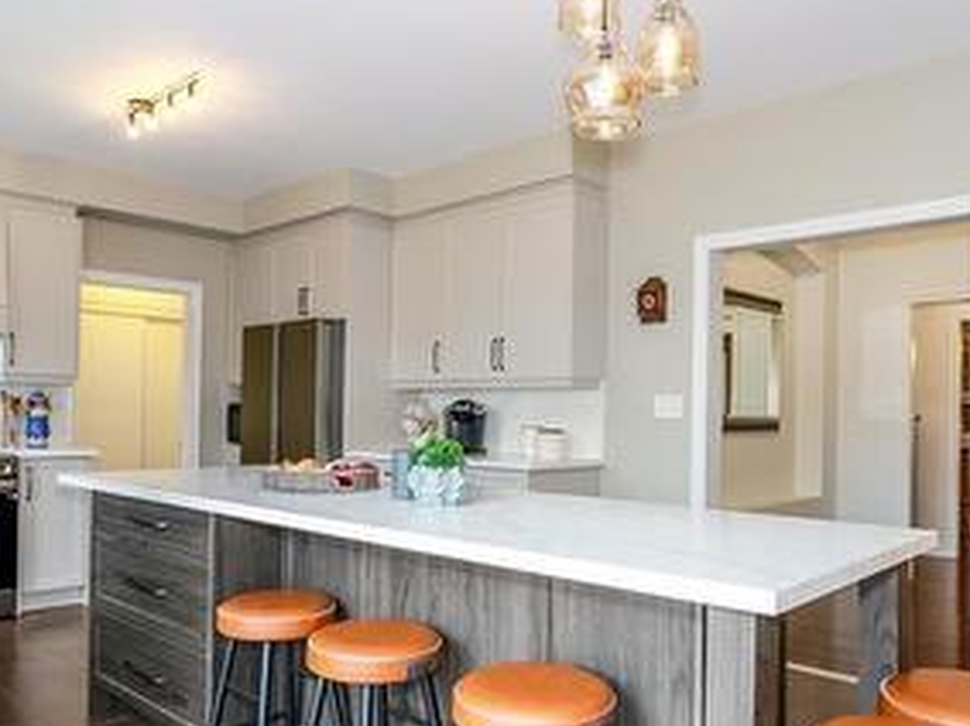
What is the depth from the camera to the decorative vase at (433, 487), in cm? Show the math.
Edges: (408, 483), (466, 483)
Actual size across the view ≈ 16.6 cm
Apparent size = 466 − 408 = 58 px
Focal length ≈ 830 px
Depth = focal length × actual size ÷ apparent size = 830 × 16.6 ÷ 58 = 237.6 cm
